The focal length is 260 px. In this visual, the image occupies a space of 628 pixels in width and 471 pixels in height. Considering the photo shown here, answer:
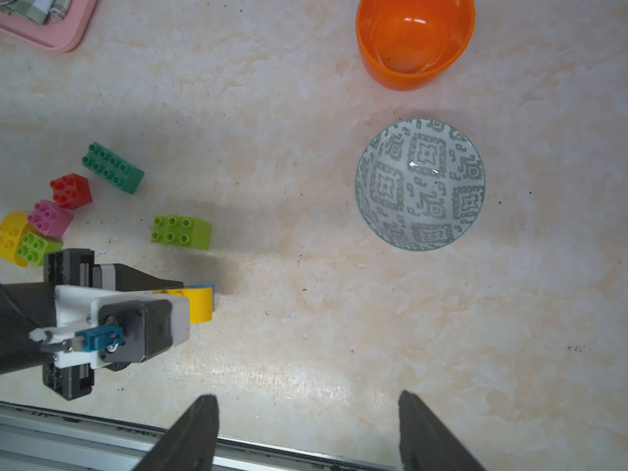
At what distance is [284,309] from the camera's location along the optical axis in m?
0.30

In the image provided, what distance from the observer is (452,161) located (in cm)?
25.9

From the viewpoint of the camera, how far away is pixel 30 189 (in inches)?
13.56

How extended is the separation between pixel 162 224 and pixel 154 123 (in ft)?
0.42

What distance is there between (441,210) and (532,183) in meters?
0.11

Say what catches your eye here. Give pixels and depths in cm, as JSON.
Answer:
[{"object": "lime oblong brick", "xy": [181, 232], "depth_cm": 28.9}, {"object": "pink square brick", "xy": [49, 218], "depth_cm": 31.5}, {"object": "red square brick", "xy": [71, 190], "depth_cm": 31.5}, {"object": "orange plastic bowl", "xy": [414, 40], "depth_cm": 29.6}, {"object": "green-patterned ceramic bowl", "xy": [418, 183], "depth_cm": 28.2}, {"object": "dark green oblong brick", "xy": [113, 167], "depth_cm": 31.6}]

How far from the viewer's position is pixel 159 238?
0.966 ft

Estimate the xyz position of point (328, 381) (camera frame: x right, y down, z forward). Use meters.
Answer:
(0.016, 0.152, 0.287)

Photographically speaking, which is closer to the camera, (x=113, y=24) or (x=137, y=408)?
(x=137, y=408)

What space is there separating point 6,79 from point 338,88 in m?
0.45

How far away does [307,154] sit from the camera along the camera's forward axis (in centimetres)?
31.2

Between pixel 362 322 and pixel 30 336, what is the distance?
26.7 cm

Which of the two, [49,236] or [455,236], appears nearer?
[455,236]

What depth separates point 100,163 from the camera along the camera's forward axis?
1.042ft

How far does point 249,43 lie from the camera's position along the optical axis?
33.1 cm

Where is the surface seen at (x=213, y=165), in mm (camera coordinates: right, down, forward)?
(-122, -78, 323)

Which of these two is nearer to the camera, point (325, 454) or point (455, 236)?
point (455, 236)

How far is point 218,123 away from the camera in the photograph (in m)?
0.33
